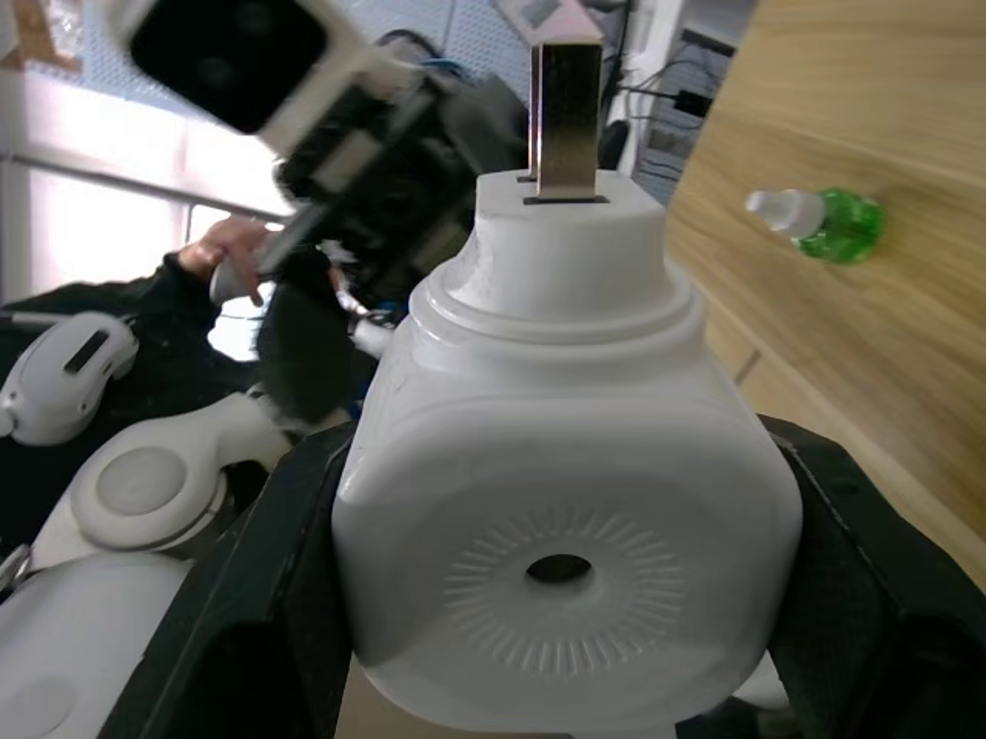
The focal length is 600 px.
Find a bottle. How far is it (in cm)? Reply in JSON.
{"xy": [834, 224], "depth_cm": 38.6}
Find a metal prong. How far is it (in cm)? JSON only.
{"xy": [563, 130], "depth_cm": 7.1}
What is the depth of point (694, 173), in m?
0.639
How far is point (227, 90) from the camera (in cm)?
15.3
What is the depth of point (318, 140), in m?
0.167
